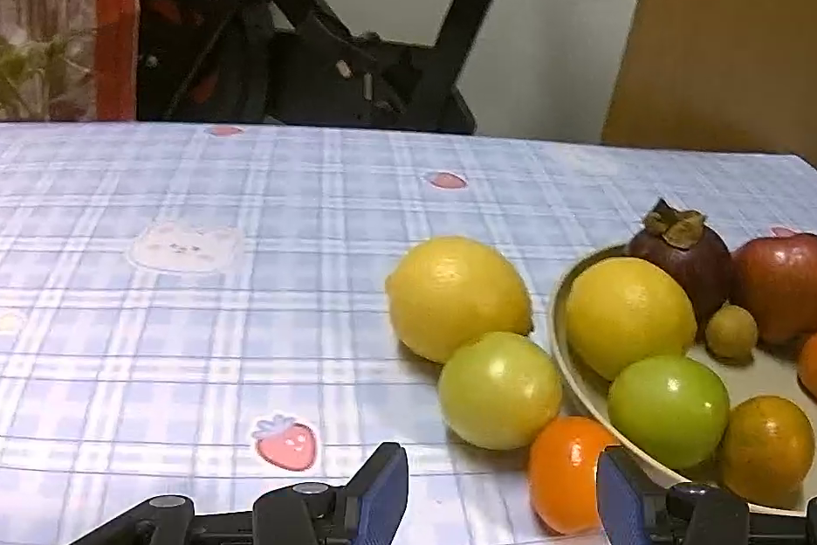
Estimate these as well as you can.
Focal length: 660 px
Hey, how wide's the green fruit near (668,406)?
About 4.7 cm.
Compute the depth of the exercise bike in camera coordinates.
109.8 cm or so.
